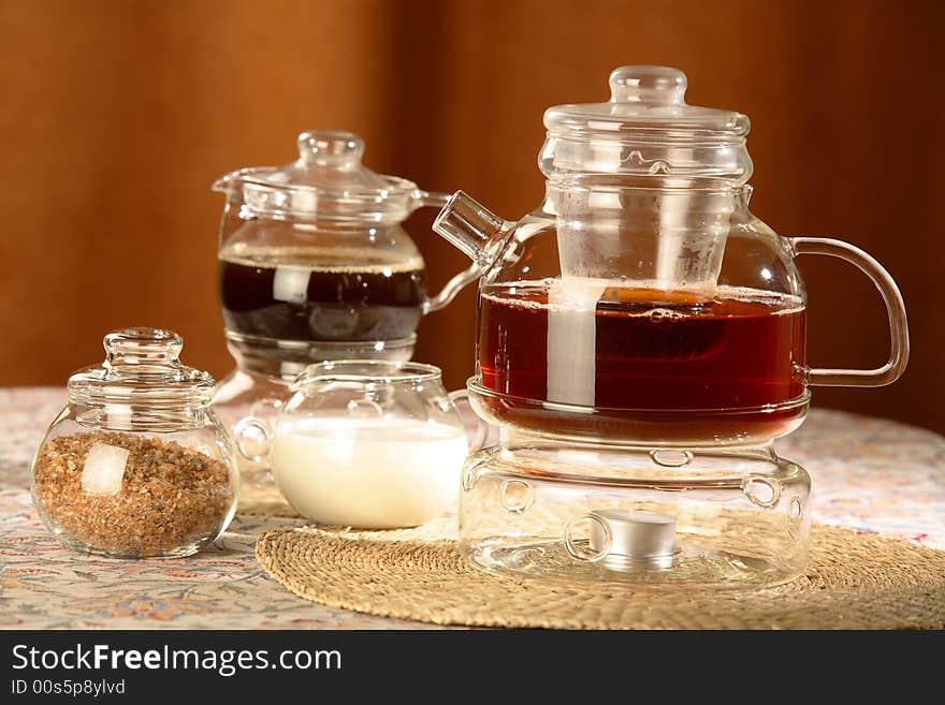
Any idea how wide the glass sugar jar seen at (136, 455) is (cm)? Don't use digits.
Nine centimetres.

What's the biggest dimension of the glass teapot warmer stand seen at (634, 513) (cm)? Don't use digits.
Sixteen centimetres.

What's the straight distance from the tea light candle seen at (635, 533) over to the glass sugar jar seen at (136, 455) (cm)? Don't use digits.
Twenty-three centimetres.

Compute the depth of the glass sugar jar seen at (136, 455) in camera coordinates. I need it in cm. Don't use digits.
One hundred two centimetres.

